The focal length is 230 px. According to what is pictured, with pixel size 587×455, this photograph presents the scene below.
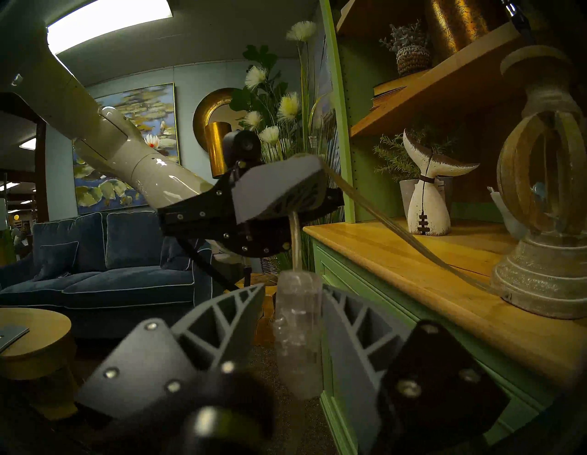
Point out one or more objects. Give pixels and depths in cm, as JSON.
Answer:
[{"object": "switch", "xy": [296, 333], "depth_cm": 10.9}]

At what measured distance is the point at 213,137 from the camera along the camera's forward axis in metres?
1.702

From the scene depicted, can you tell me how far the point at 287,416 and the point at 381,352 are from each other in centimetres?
106.2

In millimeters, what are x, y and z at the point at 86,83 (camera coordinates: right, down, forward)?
(-2210, -1544, 1856)

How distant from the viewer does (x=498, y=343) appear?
5.10 inches

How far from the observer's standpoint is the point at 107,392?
0.149 feet

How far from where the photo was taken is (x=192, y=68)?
2.057m

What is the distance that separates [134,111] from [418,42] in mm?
2518

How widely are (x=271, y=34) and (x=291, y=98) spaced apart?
1.583 m

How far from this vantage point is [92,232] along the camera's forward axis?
1.714 m

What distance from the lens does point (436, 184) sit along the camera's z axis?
1.584ft

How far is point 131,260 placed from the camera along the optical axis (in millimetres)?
1656

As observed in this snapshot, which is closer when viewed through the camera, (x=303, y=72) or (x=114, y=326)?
(x=303, y=72)

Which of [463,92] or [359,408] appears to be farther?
[463,92]

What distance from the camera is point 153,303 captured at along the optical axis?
1.270m

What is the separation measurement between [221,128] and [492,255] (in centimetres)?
185.2

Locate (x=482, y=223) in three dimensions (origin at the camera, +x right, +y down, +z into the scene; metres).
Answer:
(0.487, -0.006, 0.498)

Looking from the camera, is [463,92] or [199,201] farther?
[463,92]
